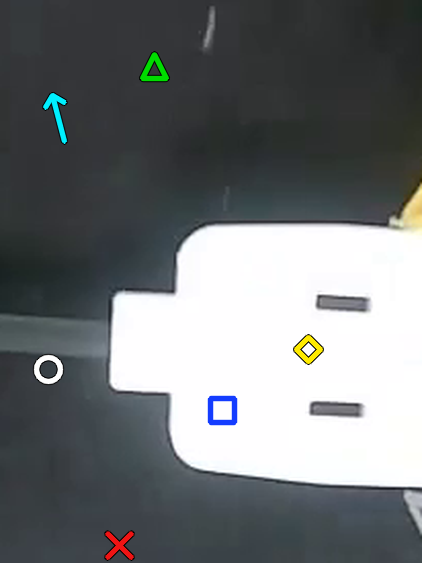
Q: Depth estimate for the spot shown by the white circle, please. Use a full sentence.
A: The z-distance from the camera to the spot shown by the white circle is 0.154 meters.
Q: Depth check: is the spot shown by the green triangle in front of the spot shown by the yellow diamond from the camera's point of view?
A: No.
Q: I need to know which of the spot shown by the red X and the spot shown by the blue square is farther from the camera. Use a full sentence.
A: Between the spot shown by the red X and the spot shown by the blue square, the greater distance from the camera belongs to the spot shown by the red X.
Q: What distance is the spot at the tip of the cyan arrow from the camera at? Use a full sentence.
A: The picture puts the spot at the tip of the cyan arrow at a depth of 0.151 meters.
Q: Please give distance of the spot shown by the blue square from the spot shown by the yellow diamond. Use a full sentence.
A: The actual distance between the spot shown by the blue square and the spot shown by the yellow diamond is close to 0.014 meters.
